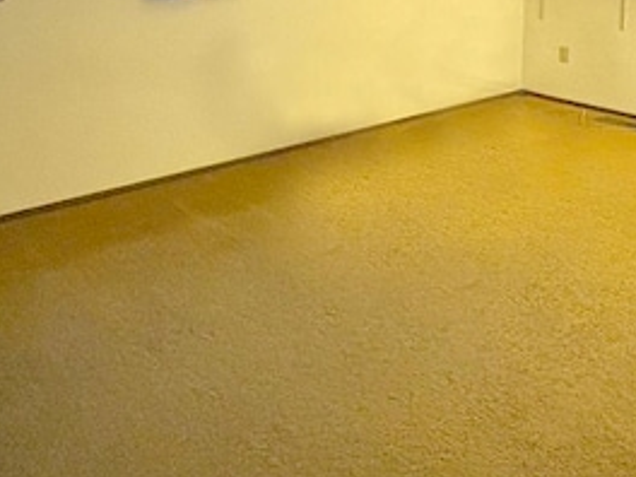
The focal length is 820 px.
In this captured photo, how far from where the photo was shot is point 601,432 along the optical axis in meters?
2.03

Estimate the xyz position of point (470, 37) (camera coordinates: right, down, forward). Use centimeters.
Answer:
(102, -134, 527)

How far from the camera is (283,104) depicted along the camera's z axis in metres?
4.45

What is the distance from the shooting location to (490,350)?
95.9 inches

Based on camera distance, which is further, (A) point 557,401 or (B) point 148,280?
(B) point 148,280

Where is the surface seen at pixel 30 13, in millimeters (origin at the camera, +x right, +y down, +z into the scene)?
(-1165, -939, 3523)

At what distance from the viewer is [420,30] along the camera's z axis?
16.3ft

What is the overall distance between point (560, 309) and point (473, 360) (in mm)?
440

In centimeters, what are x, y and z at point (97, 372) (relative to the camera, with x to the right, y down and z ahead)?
(-59, 35, 249)

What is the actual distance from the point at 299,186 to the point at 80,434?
196 centimetres

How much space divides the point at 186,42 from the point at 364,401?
234 cm

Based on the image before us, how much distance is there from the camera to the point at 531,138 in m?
4.63

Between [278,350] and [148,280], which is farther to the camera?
[148,280]

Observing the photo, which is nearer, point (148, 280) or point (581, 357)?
point (581, 357)

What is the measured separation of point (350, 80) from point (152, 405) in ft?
9.20

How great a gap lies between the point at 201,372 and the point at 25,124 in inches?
67.9

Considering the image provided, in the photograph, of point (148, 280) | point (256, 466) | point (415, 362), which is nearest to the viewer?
point (256, 466)

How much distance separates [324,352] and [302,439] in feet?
1.35

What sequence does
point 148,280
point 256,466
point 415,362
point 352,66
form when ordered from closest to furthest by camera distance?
point 256,466, point 415,362, point 148,280, point 352,66

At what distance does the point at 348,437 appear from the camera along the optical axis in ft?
6.89

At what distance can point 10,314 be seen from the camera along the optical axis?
9.43 ft

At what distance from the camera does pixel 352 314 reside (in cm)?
271

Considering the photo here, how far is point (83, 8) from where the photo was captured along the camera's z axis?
12.0 ft
